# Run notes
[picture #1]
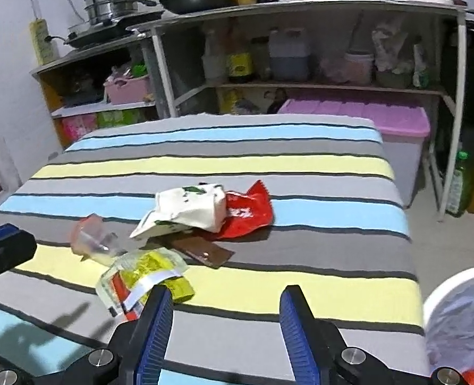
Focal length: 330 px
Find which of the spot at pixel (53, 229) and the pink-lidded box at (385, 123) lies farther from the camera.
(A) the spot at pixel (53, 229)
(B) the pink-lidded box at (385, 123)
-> (B)
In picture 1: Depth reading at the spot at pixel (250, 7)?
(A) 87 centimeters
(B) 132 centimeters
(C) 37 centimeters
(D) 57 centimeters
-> (A)
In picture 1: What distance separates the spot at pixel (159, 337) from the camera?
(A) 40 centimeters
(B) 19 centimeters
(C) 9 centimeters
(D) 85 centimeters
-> (C)
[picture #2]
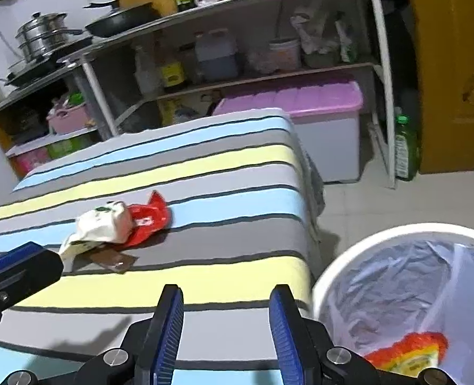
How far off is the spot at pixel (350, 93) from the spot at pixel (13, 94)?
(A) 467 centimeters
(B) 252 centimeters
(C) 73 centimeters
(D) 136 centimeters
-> (D)
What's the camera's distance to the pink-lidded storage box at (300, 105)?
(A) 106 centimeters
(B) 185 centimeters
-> (A)
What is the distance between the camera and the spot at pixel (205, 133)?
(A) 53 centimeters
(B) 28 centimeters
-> (A)
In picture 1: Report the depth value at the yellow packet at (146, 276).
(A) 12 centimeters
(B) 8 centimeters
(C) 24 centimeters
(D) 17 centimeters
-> (C)
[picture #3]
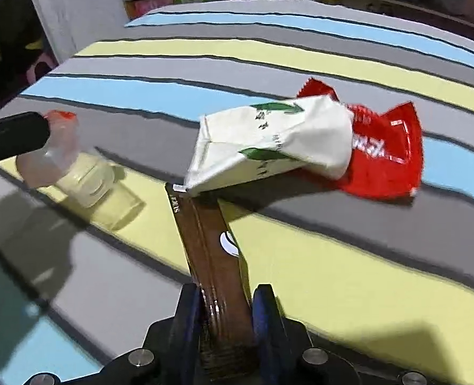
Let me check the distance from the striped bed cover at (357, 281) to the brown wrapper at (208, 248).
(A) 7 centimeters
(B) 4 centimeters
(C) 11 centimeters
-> (A)
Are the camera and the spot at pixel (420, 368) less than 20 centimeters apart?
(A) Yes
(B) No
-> (A)
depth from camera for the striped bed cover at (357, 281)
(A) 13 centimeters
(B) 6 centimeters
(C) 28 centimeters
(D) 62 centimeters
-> (A)
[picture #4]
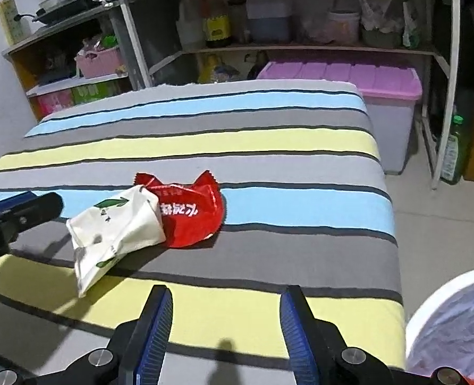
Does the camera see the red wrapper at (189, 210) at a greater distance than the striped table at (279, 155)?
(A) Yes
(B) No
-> (B)
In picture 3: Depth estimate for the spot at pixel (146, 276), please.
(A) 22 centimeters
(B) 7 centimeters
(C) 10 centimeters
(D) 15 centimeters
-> (D)
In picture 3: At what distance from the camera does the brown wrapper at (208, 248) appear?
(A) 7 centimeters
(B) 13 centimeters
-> (B)
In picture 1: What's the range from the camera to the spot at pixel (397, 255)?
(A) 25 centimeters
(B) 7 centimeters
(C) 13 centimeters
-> (A)
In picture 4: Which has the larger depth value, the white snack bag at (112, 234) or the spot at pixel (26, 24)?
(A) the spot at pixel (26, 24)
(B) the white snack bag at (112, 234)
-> (A)
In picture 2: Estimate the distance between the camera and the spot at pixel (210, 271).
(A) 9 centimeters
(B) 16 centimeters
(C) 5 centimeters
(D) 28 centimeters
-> (D)
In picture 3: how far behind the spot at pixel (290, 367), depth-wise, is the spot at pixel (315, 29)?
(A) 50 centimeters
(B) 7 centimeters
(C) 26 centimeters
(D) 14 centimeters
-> (C)
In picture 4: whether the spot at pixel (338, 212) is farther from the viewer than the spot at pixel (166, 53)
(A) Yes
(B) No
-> (B)
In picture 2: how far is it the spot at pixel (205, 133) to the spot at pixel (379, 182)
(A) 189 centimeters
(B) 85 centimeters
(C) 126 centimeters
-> (B)
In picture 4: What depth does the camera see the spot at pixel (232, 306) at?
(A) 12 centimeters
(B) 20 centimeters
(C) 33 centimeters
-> (B)
